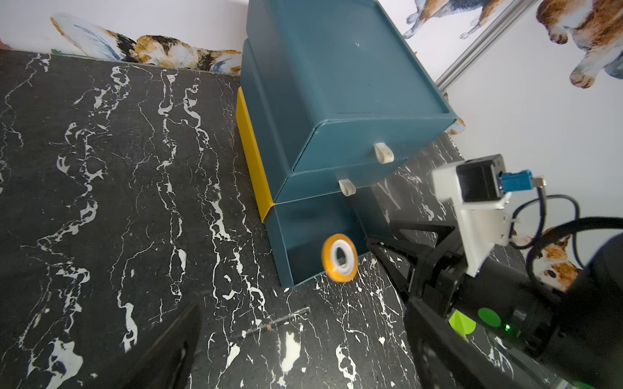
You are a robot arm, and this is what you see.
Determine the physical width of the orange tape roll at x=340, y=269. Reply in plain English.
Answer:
The width across the orange tape roll at x=340, y=269 works out to 47 millimetres.
